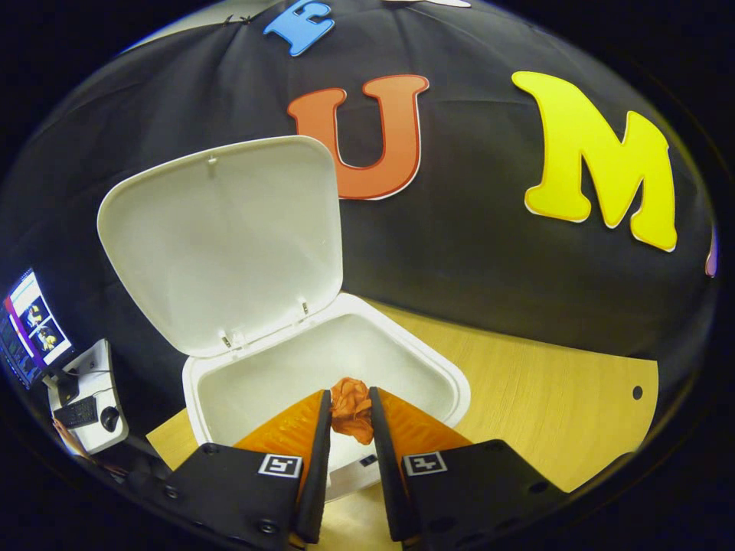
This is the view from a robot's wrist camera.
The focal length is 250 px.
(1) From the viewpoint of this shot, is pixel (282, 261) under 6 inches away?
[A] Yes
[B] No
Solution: [B]
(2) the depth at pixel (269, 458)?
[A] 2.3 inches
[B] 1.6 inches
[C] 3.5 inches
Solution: [A]
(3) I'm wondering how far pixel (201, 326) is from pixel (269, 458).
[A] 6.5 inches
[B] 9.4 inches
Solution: [A]
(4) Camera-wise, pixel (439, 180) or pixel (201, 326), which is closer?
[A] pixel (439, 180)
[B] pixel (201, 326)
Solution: [B]
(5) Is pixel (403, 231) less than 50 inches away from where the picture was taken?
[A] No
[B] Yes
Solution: [B]
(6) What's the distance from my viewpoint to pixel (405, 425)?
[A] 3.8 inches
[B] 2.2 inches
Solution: [A]
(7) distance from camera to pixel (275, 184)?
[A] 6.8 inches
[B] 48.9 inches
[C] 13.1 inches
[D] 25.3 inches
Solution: [A]
